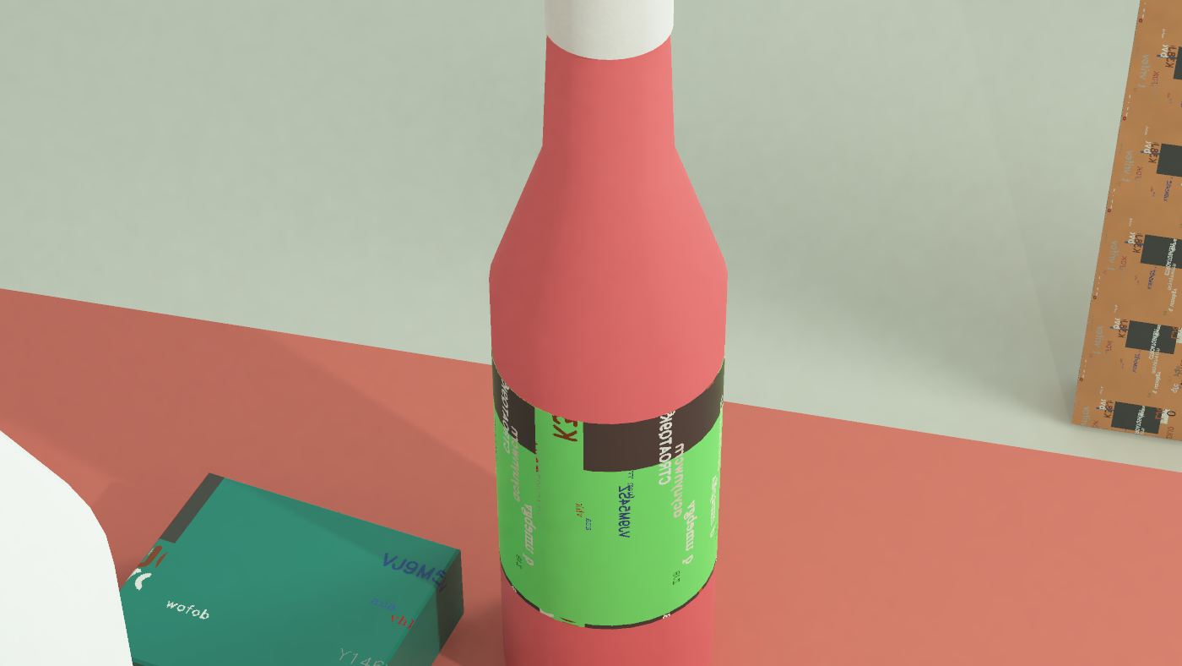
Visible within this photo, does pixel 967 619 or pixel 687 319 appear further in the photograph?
pixel 967 619

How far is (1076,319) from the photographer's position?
2.162 meters

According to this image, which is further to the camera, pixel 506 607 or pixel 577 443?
pixel 506 607

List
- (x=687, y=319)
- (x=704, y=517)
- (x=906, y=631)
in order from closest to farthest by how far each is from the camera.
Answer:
(x=687, y=319) < (x=704, y=517) < (x=906, y=631)

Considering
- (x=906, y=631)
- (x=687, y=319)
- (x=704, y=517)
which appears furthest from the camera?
(x=906, y=631)

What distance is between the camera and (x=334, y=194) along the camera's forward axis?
7.533ft

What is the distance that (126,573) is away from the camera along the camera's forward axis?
0.750 meters

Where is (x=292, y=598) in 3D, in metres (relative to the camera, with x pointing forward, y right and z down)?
(0.704, -0.083, 0.074)

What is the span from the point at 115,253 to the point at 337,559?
1.564 m

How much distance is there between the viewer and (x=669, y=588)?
0.675 metres

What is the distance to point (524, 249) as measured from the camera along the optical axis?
61.6 centimetres

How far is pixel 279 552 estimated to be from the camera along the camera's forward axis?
0.717m

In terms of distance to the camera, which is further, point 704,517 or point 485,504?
point 485,504

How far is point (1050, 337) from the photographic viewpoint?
7.035 feet

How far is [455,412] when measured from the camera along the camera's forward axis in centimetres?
80.2

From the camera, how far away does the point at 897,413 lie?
2.074 meters

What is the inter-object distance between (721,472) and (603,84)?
0.744 feet

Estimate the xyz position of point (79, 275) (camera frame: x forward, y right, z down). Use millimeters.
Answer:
(2211, -446, -50)

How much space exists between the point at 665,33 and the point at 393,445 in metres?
0.247

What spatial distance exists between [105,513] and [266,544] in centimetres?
7.4

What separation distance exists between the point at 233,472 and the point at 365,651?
114 millimetres

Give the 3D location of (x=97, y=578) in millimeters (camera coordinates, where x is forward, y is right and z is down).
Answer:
(423, -82, 41)

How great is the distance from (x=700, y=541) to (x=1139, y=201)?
1.295 metres
